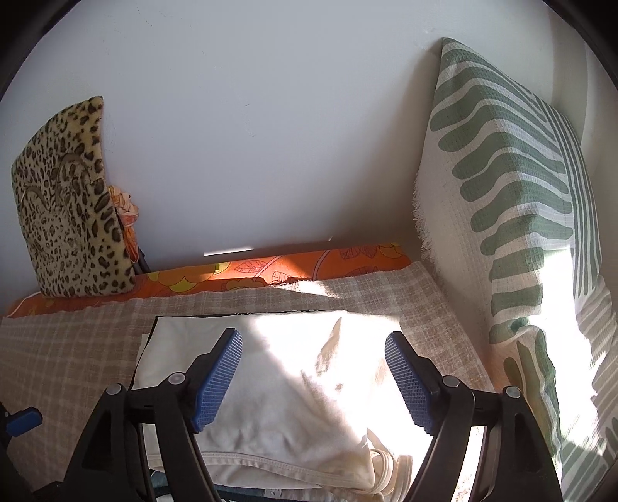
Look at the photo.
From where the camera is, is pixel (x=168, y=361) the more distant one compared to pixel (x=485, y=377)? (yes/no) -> no
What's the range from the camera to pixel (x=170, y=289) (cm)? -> approx. 33.4 cm
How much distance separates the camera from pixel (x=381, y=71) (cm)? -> approx. 28.2 cm
